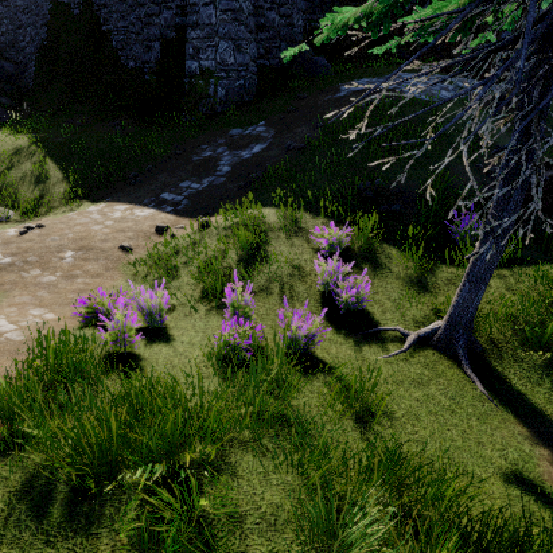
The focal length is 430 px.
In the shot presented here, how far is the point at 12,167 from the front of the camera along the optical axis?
14.2 m

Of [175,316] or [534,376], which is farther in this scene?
[175,316]

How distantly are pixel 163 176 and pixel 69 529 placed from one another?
1099cm

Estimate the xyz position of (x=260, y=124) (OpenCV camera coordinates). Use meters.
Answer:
(-0.57, -4.55, 13.89)

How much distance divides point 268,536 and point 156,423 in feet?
3.86

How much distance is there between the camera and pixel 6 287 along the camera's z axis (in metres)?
7.69

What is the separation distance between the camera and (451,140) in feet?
37.6

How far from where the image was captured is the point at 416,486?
3584 mm

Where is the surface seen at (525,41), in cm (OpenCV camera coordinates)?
(150, -140, 296)

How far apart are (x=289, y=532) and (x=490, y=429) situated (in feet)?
8.88

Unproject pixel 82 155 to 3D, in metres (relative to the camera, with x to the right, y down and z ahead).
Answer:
(-6.46, -3.92, 14.41)

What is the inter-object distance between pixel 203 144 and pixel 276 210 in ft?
20.7

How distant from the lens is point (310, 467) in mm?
3344

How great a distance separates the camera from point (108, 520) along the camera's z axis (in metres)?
2.74

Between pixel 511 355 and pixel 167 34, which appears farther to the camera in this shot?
pixel 167 34

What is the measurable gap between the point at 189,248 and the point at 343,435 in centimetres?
500

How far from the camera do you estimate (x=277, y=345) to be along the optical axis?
16.0ft

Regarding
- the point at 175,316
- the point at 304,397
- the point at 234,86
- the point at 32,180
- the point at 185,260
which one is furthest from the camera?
the point at 234,86

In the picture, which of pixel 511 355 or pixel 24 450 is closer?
pixel 24 450

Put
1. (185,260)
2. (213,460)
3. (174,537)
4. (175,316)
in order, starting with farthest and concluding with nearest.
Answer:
1. (185,260)
2. (175,316)
3. (213,460)
4. (174,537)

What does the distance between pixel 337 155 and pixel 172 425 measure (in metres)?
8.52

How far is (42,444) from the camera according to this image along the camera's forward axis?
3.20 m

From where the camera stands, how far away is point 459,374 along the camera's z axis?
16.9ft
